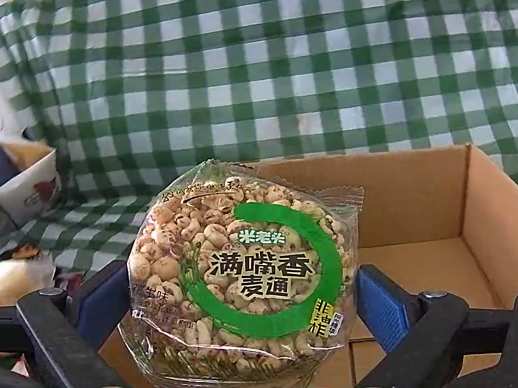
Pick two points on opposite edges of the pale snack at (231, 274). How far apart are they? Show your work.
Physical size ≈ 6.3 cm
Edges: (129, 272), (354, 278)
Size in pixels = √((354 − 129)² + (278 − 272)²) = 225 px
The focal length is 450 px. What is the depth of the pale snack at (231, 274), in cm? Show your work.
Depth = focal length × physical size ÷ size in pixels = 450 × 6.3 ÷ 225 = 12.6 cm
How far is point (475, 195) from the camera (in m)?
0.367
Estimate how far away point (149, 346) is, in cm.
11.3
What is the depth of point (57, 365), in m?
0.064
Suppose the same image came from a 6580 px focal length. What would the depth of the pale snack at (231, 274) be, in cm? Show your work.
Depth = focal length × physical size ÷ size in pixels = 6580 × 6.3 ÷ 225 = 184.2 cm
